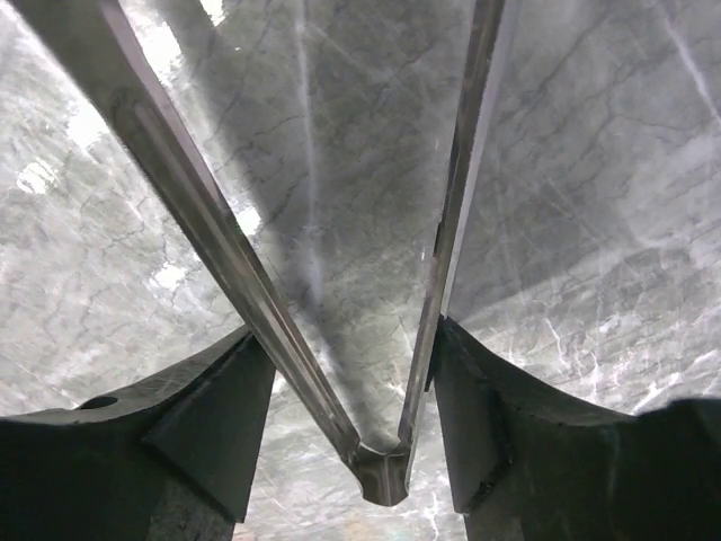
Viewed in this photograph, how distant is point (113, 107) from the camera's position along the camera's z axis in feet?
0.314

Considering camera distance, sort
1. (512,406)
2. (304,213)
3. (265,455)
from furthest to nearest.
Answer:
1. (265,455)
2. (304,213)
3. (512,406)

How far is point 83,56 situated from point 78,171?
1.27 inches

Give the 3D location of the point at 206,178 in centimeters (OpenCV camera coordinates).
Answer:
(-4.1, -2.2, 11.1)

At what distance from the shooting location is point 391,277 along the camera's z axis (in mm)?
137

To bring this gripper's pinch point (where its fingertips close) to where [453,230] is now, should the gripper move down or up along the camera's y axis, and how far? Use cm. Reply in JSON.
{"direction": "up", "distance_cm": 2.9}

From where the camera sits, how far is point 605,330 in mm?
151

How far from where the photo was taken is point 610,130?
0.103 meters

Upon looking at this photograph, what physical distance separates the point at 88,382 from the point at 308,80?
15.7cm

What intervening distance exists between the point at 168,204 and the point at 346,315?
0.066 metres

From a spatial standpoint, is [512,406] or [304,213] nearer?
[512,406]

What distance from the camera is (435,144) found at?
0.350ft

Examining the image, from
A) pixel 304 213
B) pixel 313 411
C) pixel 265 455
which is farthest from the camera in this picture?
pixel 265 455

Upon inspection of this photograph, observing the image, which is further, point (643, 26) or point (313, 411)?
point (313, 411)

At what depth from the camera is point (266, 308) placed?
134 millimetres

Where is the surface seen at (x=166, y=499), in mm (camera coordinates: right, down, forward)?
(-33, 38, 72)

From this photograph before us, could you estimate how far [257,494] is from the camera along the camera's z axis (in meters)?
0.252

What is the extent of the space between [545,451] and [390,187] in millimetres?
77

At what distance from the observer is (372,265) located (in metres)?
0.133

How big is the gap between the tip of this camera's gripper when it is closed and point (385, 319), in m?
0.011

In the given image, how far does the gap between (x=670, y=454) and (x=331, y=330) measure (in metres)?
0.125

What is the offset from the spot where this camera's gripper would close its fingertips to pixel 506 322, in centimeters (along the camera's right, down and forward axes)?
(5.2, 0.0, 0.0)

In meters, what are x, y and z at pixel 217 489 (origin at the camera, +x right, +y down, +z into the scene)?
(-0.032, 0.047, 0.093)

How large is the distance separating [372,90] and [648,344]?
0.431 ft

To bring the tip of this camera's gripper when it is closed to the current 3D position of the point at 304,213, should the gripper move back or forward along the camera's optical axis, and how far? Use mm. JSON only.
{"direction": "back", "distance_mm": 28}

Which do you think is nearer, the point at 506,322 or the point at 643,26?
the point at 643,26

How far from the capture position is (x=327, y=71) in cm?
9.6
